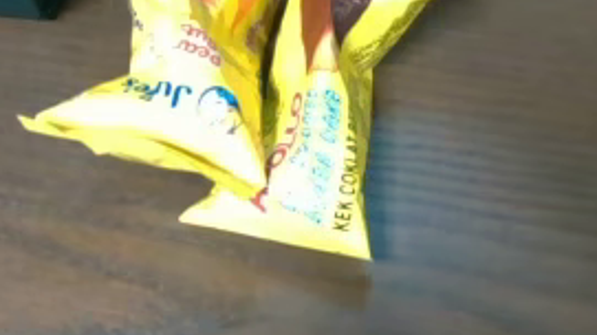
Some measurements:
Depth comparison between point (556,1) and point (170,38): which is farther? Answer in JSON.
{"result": "point (556,1)"}

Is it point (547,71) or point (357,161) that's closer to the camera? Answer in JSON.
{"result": "point (357,161)"}

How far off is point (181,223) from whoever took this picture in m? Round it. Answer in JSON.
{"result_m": 0.21}

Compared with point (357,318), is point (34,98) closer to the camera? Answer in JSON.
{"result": false}

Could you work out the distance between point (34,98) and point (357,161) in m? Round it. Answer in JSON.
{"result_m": 0.11}

